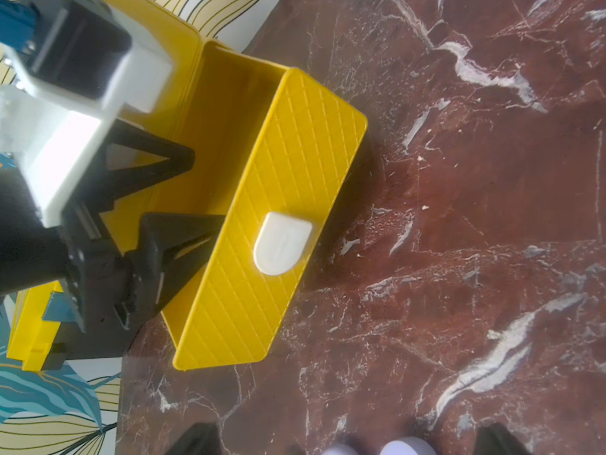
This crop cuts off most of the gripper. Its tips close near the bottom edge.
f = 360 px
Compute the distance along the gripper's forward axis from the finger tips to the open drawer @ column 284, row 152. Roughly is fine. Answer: 14cm
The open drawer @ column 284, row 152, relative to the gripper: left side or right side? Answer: Left
